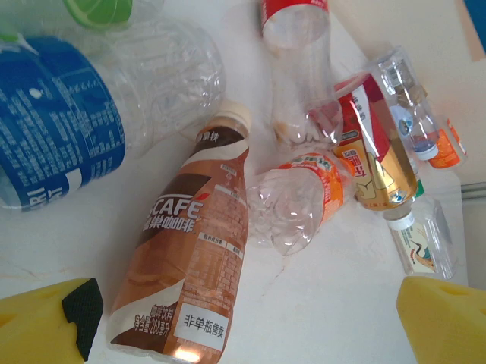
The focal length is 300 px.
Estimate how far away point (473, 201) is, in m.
0.716
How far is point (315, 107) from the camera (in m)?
0.241
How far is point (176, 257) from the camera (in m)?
0.138
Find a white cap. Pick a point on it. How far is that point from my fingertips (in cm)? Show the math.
Where the fingertips would meet: pixel (248, 292), depth: about 9.4 cm
White cap: pixel (404, 223), depth: about 34.3 cm
Forward = object depth - fingertip depth = 34.3 - 9.4 = 24.9 cm
Right of the fingertips: about 18.4 cm
Down from the fingertips: about 1.3 cm
Total distance = sqrt(forward^2 + right^2 + down^2) = sqrt(24.9^2 + 18.4^2 + 1.3^2) = 31.0 cm
